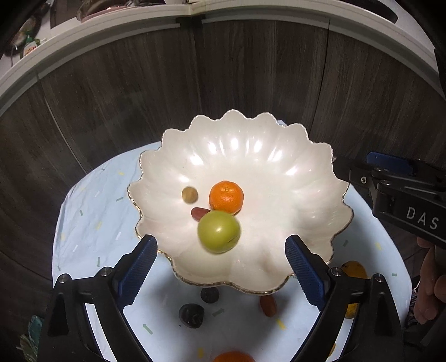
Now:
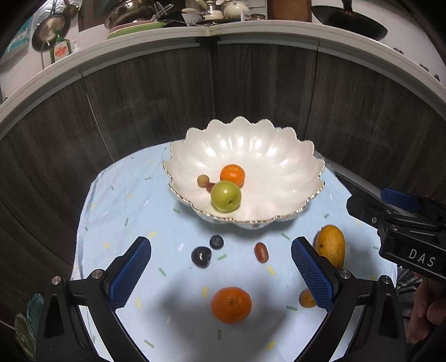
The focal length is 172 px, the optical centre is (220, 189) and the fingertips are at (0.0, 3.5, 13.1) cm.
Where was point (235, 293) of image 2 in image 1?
[238, 359]
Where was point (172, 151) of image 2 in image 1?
[142, 166]
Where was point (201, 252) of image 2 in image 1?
[191, 311]
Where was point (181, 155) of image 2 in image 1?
[155, 169]
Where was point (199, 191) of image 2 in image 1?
[182, 220]
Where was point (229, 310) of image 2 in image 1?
out of view
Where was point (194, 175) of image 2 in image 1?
[174, 194]
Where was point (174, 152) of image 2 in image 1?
[146, 168]
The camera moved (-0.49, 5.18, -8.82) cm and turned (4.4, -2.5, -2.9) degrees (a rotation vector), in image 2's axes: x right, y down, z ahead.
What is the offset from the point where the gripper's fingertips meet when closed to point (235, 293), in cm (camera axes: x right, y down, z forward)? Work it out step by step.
Same point in image 1: (238, 359)
Lens distortion: too large to triangulate
Depth by eye ≈ 16.7 cm
Right of the camera ≈ 1.7 cm
Down from the camera ≈ 11.8 cm
From the fingertips = (right, down, depth) - fingertips = (1.7, 11.8, 16.7) - (0.0, 3.5, 13.1) = (1.7, 8.3, 3.6) cm
Between the fingers? no
